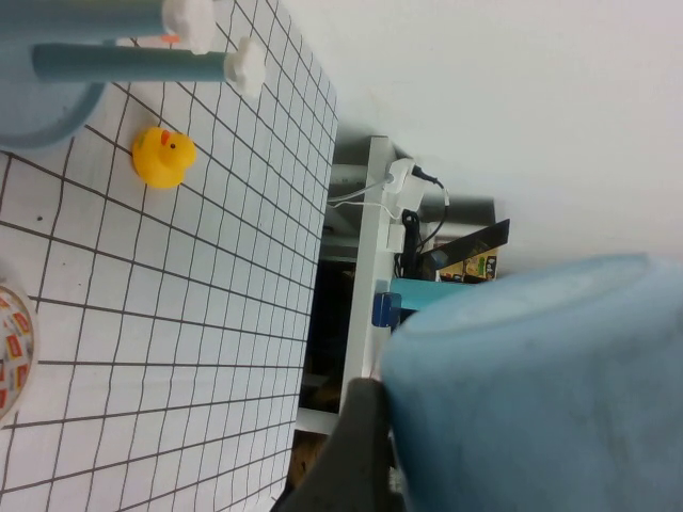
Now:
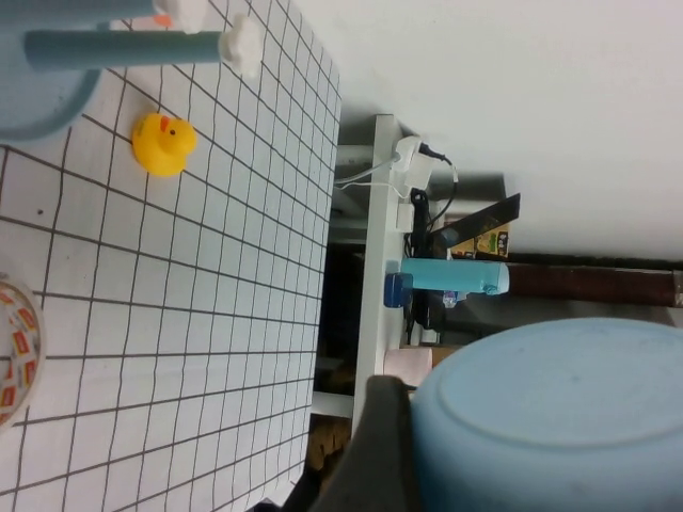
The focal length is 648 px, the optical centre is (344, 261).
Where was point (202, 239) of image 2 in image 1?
[196, 251]
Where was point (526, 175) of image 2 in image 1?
[516, 199]
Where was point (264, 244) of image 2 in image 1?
[256, 259]
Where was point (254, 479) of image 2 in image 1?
[236, 493]
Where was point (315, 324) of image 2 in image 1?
[303, 340]
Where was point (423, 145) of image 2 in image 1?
[416, 168]
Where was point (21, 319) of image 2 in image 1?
[16, 323]
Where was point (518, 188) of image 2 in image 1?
[507, 213]
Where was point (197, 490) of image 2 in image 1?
[179, 501]
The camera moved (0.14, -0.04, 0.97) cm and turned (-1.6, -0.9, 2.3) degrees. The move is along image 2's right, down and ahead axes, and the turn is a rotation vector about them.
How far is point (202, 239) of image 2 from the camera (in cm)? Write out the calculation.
Match in image 1: (196, 251)
Lens distortion: small
Corrected for the turn = (196, 251) rotated by (1.6, 0.9, -2.3) degrees = (206, 239)
Disparity in x = 206 - 202 = 4 px, too small to triangulate
Depth by eye ~ 57.8 cm
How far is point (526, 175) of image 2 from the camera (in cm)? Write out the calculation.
Match in image 1: (516, 199)
Lens distortion: small
Corrected for the turn = (516, 199) rotated by (1.6, 0.9, -2.3) degrees = (524, 173)
Disparity in x = 524 - 526 = -2 px, too small to triangulate
Depth by eye ~ 143.3 cm
